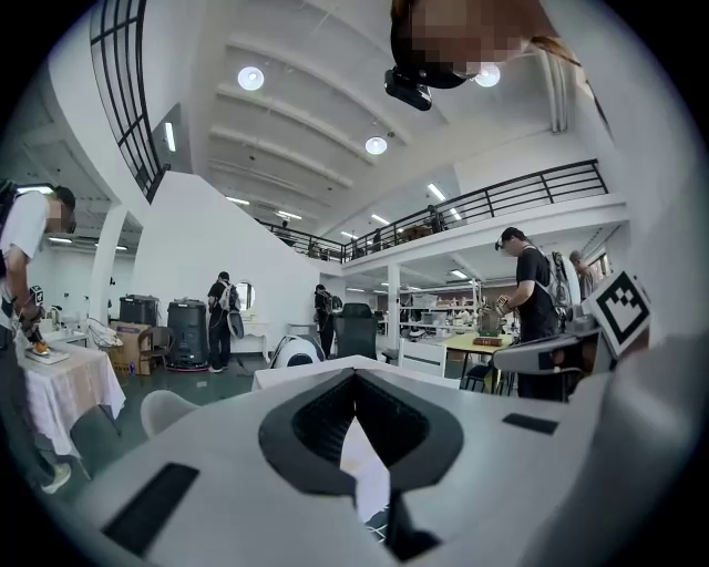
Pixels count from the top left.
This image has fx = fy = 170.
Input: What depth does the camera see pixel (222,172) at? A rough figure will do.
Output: 4.7 meters.
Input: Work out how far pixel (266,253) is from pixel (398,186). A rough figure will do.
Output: 4.3 meters.
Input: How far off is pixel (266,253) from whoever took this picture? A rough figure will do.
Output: 3.3 meters.
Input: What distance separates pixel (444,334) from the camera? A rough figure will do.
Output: 4.1 meters.
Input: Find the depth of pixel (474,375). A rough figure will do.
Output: 1.4 meters.
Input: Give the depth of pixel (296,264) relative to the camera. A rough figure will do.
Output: 3.8 meters.
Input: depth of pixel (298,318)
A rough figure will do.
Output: 3.7 meters.
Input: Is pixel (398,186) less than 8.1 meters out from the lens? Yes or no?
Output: Yes.
